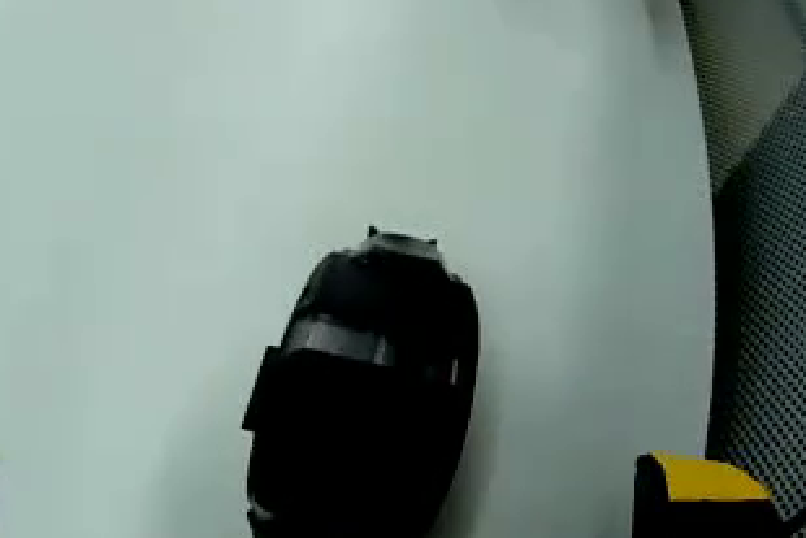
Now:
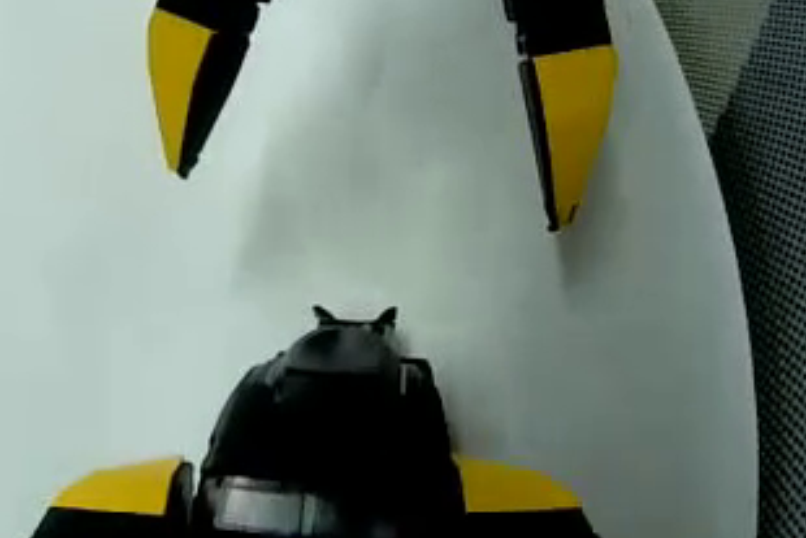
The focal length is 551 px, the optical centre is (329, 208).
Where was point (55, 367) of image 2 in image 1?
[122, 243]
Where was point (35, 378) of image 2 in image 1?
[100, 249]
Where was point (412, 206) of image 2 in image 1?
[461, 166]
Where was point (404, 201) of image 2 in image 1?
[455, 160]
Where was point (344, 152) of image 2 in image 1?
[411, 109]
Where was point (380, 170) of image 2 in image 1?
[439, 131]
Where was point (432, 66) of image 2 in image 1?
[497, 55]
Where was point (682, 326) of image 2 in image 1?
[665, 316]
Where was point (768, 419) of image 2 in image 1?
[723, 420]
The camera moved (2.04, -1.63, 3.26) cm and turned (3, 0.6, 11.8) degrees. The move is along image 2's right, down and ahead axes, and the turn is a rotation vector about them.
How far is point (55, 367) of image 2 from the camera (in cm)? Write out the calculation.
Same point in image 1: (122, 243)
Lens distortion: too large to triangulate
Depth by eye: about 18.3 cm
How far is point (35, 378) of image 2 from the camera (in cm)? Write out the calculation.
Same point in image 1: (100, 249)
Lens distortion: too large to triangulate
Depth by eye: about 18.1 cm
